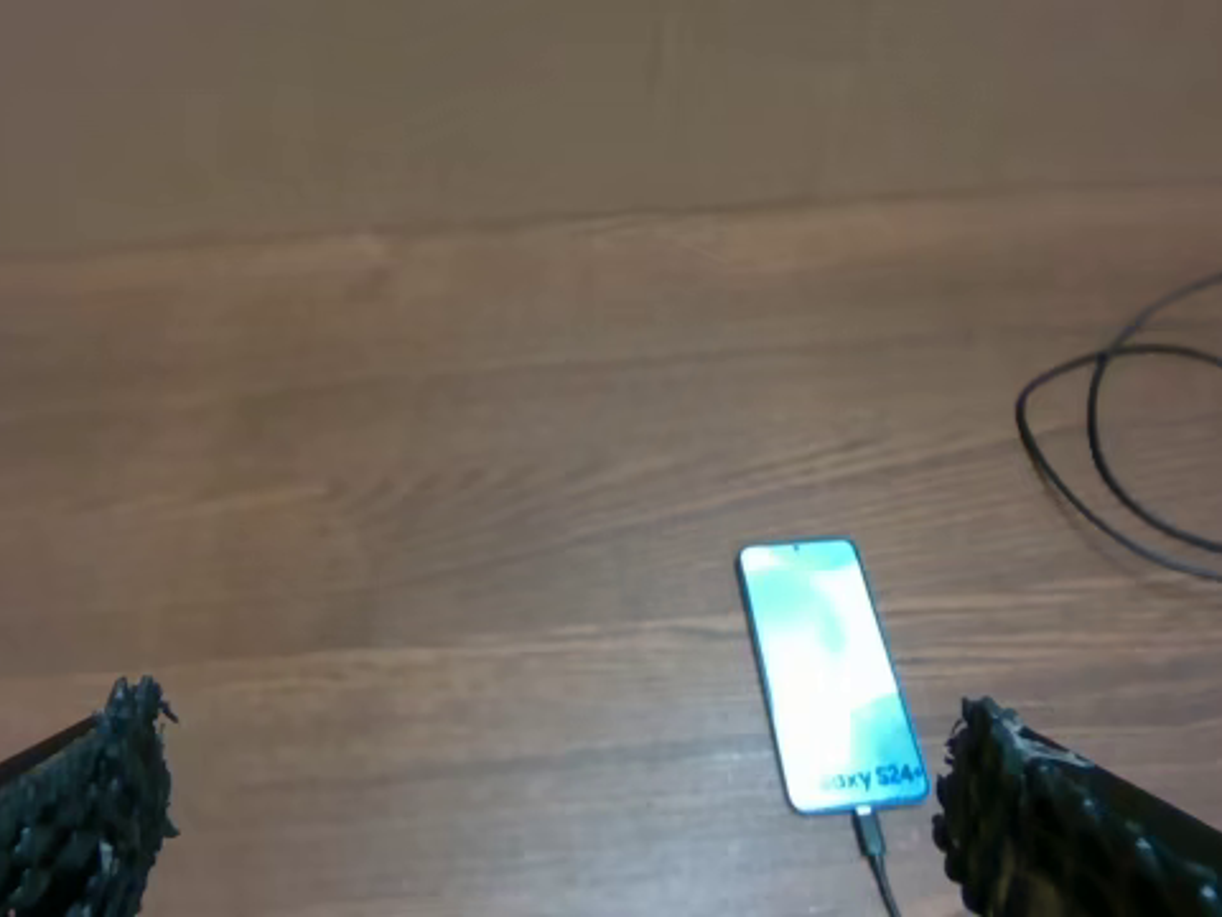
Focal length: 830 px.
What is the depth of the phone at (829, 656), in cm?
47.6
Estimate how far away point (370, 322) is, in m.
0.643
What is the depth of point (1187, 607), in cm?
50.2
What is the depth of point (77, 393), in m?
0.603
